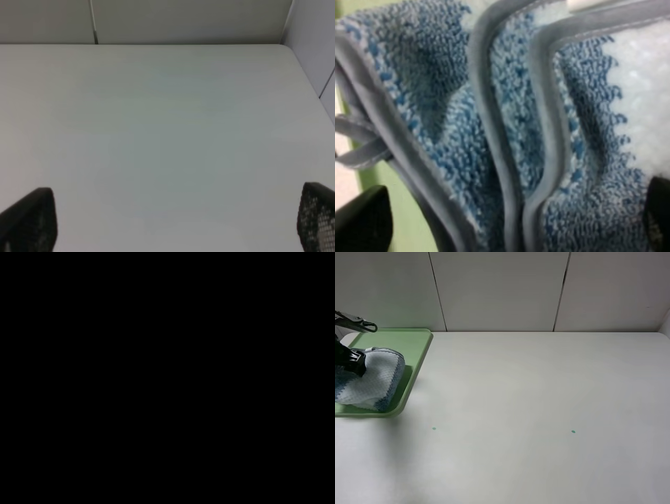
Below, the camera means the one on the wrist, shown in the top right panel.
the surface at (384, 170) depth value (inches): 9.0
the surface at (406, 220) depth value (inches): 9.1
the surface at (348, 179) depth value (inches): 9.6
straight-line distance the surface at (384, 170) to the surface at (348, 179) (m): 0.036
